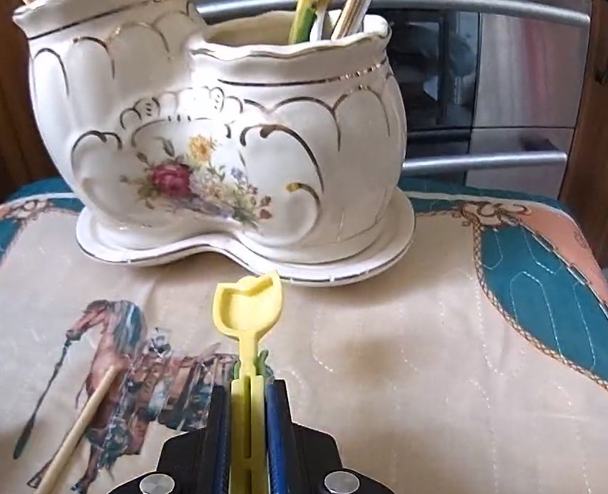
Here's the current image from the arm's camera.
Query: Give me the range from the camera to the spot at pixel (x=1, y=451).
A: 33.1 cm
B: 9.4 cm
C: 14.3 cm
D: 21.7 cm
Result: C
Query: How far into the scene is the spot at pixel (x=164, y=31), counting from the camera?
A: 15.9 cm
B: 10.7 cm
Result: A
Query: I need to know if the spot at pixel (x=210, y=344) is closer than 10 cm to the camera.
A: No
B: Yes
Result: A
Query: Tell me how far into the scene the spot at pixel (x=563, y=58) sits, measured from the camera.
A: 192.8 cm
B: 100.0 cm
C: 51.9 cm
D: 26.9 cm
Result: C
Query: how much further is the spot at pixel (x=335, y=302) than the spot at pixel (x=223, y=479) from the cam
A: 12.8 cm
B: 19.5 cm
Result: A
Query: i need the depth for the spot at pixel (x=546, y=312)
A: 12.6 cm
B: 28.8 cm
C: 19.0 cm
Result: C
